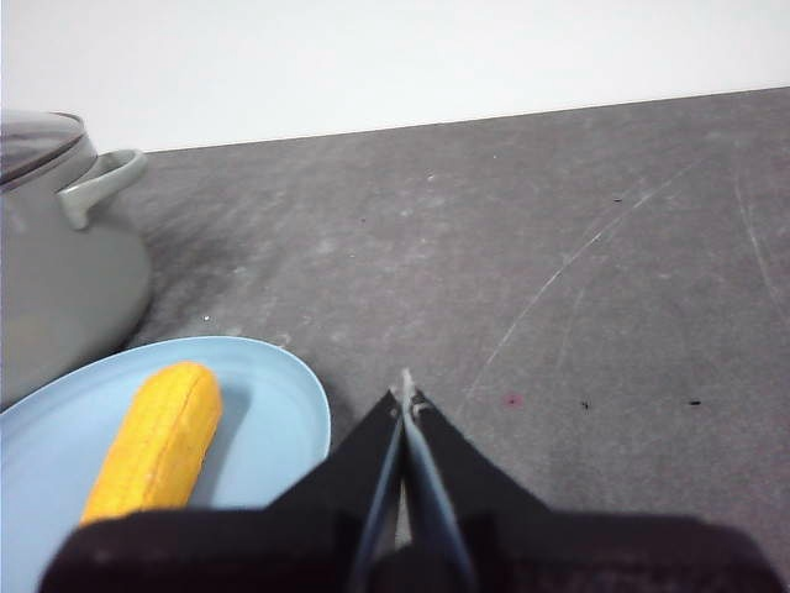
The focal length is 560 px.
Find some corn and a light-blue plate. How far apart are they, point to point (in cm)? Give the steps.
Corn: pixel (161, 445), depth: about 25.2 cm
Light-blue plate: pixel (269, 441), depth: about 29.2 cm
Difference in the image plane: about 4.0 cm
Depth difference = 29.2 - 25.2 = 4.0 cm
Distance = sqrt(difference in the image plane^2 + depth difference^2) = sqrt(4.0^2 + 4.0^2) = 5.7 cm
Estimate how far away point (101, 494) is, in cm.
23.1
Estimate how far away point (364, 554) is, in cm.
7.8
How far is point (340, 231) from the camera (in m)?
0.51
